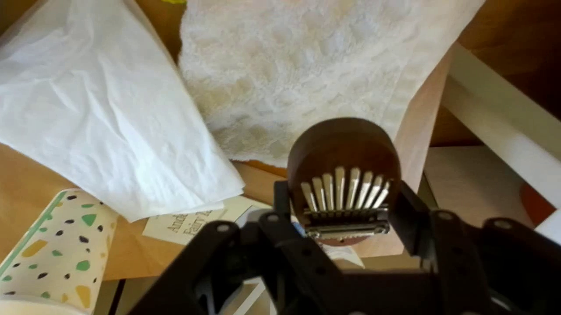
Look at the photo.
(1) Looking at this photo, what's the depth of the silvery bar at pixel (346, 228)?
Solution: About 5.8 inches.
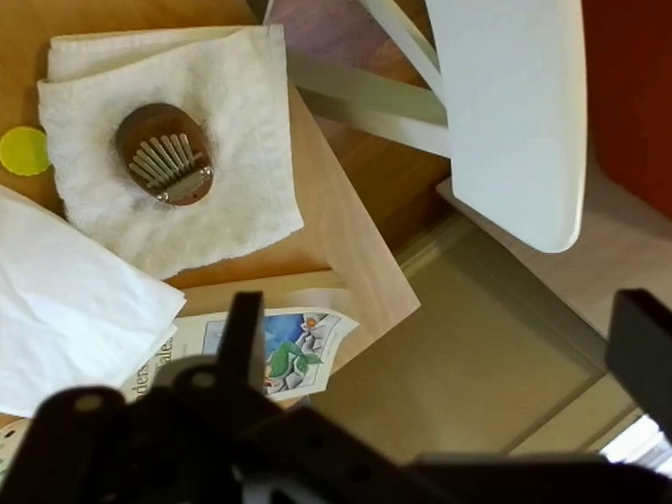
(2) Looking at this photo, what's the depth of the white napkin at pixel (26, 309)?
Solution: About 17.5 inches.
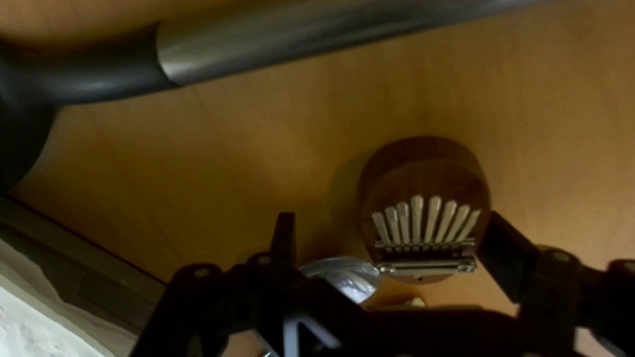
(3) Looking at this photo, what's the depth of the spoon at pixel (348, 277)?
Solution: About 6.4 inches.
